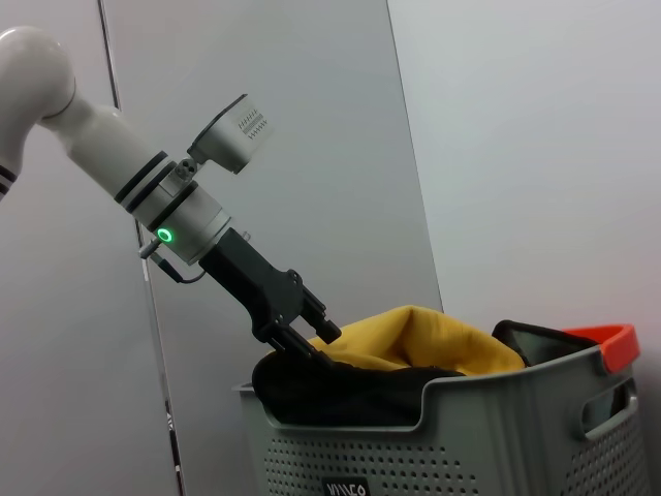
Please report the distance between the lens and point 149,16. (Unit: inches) 31.3 in
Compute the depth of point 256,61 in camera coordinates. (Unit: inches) 32.8 in
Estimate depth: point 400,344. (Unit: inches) 23.8 in
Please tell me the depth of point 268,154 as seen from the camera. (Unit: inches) 32.6 in
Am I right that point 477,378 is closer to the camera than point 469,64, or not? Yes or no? Yes
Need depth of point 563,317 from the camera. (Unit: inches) 28.3 in
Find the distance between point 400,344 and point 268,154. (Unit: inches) 13.7 in
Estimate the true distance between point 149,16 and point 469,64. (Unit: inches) 16.0 in
